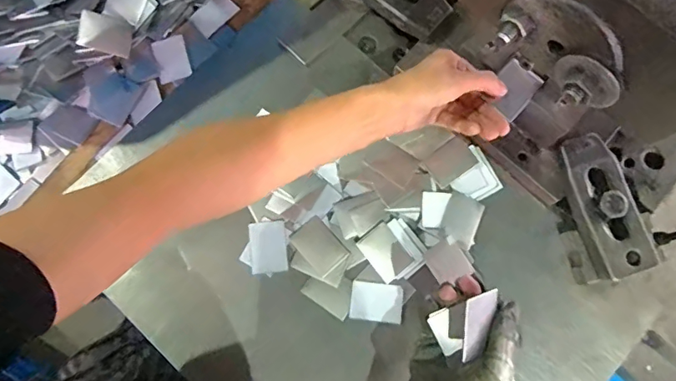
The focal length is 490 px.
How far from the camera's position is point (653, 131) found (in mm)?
500

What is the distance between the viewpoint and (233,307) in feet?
1.49

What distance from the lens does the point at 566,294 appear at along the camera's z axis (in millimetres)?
474

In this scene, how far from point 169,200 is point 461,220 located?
10.80 inches

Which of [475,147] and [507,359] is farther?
[475,147]

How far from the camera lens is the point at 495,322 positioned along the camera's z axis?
354 millimetres

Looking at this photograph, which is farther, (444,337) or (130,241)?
(444,337)

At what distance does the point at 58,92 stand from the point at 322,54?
0.908 feet

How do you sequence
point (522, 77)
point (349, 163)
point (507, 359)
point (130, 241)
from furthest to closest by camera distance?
1. point (349, 163)
2. point (522, 77)
3. point (507, 359)
4. point (130, 241)

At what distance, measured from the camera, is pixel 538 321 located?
476mm

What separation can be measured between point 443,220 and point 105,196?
293mm

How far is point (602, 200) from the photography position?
43.2 cm

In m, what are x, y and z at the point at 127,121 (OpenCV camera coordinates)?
(-0.217, -0.071, 0.503)

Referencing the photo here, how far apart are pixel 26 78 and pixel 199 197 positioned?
1.052ft

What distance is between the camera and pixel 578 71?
11.18 inches

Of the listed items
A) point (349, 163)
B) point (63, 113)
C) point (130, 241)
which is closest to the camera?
point (130, 241)

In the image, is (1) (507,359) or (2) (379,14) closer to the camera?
(1) (507,359)

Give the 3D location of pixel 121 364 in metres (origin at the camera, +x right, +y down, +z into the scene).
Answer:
(-0.228, 0.183, 0.513)

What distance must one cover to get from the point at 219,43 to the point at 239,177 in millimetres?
238

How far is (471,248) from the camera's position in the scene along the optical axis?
1.528ft

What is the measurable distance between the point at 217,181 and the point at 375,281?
192mm

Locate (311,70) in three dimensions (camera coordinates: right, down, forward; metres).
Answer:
(-0.028, -0.126, 0.513)

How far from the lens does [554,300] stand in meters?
0.48
